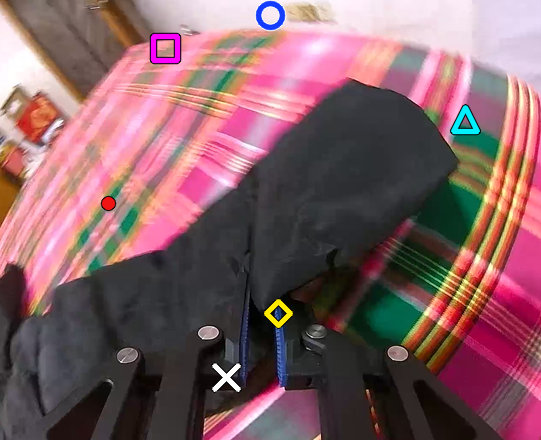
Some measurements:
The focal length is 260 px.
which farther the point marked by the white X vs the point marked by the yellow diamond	the point marked by the yellow diamond
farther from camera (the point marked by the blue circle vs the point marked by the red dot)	the point marked by the blue circle
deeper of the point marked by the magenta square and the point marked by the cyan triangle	the point marked by the magenta square
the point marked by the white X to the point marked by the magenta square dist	68 cm
